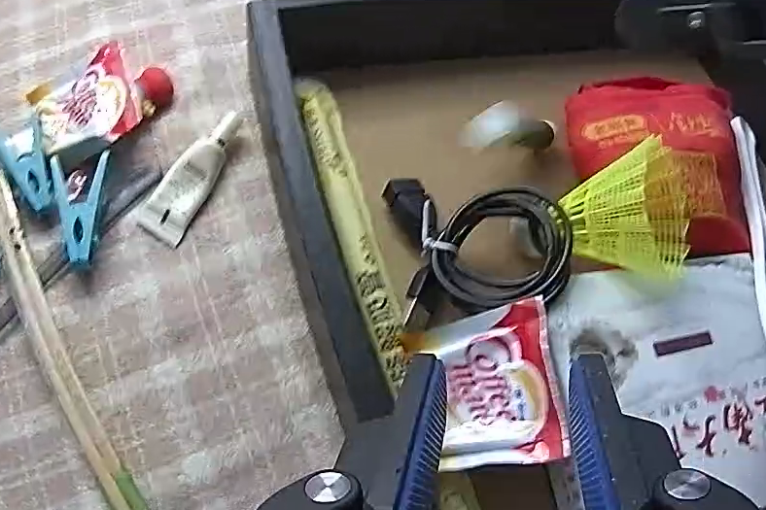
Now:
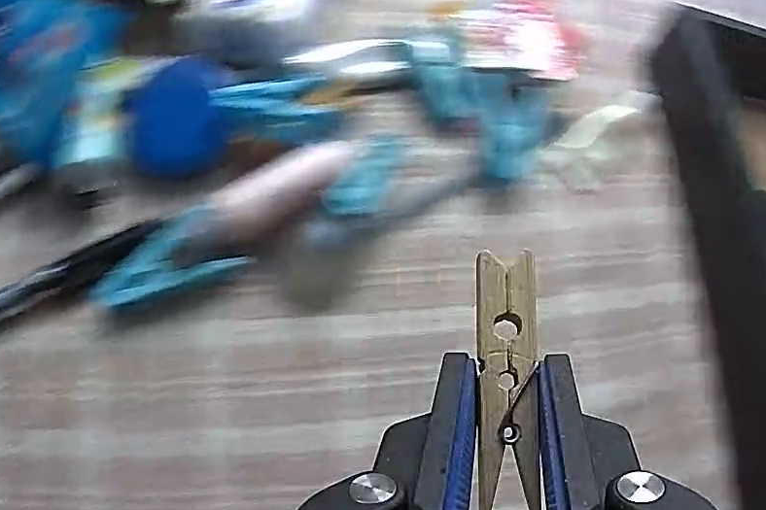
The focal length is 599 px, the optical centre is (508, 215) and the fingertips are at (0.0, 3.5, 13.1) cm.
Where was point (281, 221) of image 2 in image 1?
out of view
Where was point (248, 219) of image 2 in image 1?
out of view
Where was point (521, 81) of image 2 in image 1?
[101, 147]
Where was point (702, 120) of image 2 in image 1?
[266, 130]
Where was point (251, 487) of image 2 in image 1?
out of view
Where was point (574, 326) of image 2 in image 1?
[161, 399]
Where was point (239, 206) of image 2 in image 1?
out of view
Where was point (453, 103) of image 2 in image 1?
[34, 196]
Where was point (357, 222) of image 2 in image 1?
out of view
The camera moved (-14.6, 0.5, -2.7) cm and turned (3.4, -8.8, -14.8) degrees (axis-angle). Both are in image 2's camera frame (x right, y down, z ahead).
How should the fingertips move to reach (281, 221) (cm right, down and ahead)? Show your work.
Match in image 1: out of view, so can't triangulate
Depth ≈ 22.0 cm
Right of the camera ≈ -8.8 cm
Down from the camera ≈ 0.3 cm
Offset = (right, down, depth) - fingertips = (-8.8, 0.3, 22.0) - (0.0, 3.5, 13.1) = (-8.8, -3.2, 8.9) cm
If I closed now, would that point be between the fingertips? no
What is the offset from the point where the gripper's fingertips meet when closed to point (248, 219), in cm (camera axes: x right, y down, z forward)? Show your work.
Match in image 1: out of view, so can't triangulate
Depth ≈ 20.0 cm
Right of the camera ≈ -9.3 cm
Down from the camera ≈ 0.1 cm
Offset = (right, down, depth) - fingertips = (-9.3, 0.1, 20.0) - (0.0, 3.5, 13.1) = (-9.3, -3.4, 6.9) cm
If I closed now, would that point be between the fingertips? no
